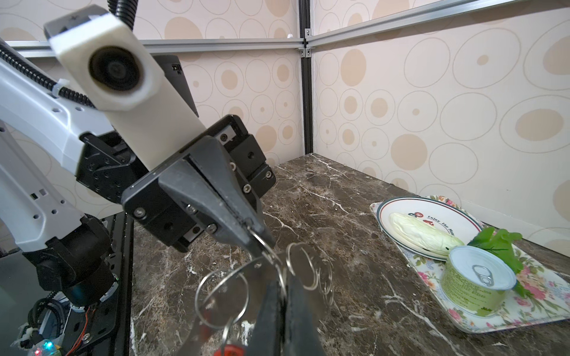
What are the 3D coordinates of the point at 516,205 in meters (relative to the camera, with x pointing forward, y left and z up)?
(0.442, -0.516, -0.061)

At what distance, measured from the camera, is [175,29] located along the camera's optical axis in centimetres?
57.1

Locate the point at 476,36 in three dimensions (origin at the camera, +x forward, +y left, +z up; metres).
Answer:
(0.416, -0.400, 0.275)

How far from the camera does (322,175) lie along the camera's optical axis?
72.7 cm

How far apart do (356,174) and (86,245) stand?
712 mm

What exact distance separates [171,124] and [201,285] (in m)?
0.346

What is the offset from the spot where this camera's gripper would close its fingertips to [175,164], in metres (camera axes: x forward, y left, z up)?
(0.042, 0.074, 0.058)

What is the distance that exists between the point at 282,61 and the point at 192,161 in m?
0.768

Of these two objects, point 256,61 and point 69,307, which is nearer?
point 69,307

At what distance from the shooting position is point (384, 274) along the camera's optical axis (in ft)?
1.223

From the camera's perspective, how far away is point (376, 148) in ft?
2.256

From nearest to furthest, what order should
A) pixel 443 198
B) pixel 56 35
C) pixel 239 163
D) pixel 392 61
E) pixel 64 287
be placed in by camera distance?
pixel 56 35 < pixel 239 163 < pixel 64 287 < pixel 443 198 < pixel 392 61

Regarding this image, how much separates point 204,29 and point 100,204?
0.592 m

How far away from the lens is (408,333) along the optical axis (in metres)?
0.291

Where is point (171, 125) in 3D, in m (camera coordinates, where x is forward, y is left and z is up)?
(0.134, 0.076, 0.032)

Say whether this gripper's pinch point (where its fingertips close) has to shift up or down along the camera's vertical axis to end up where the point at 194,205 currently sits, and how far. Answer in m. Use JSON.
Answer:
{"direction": "up", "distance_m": 0.033}

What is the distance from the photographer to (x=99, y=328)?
0.324 meters

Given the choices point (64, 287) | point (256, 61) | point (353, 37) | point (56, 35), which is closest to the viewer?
point (56, 35)

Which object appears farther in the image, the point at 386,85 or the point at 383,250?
the point at 386,85

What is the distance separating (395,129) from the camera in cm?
61.8

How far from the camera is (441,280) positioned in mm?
338

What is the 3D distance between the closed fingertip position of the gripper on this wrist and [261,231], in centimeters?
3.0

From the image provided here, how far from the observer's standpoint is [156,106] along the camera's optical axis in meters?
0.123

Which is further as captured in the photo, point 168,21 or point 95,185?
point 168,21

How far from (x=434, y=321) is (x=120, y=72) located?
17.69 inches

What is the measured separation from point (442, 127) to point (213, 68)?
2.271 feet

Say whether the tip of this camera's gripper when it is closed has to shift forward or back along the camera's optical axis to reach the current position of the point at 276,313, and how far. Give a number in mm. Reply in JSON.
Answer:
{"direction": "back", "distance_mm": 24}
